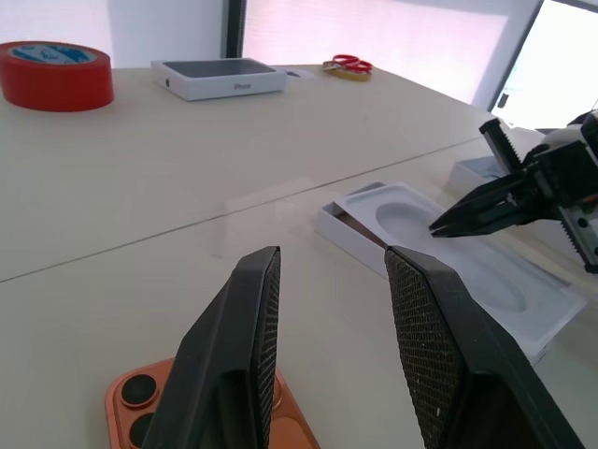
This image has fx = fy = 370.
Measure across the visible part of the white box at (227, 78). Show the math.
Real span ~ 20.3 cm
Opposite edges: (155, 81), (286, 76)
Span in pixels = sqrt((286 - 155)**2 + (81 - 76)**2) = 131 px
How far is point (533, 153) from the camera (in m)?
0.275
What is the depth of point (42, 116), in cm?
39.7
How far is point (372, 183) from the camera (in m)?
0.370
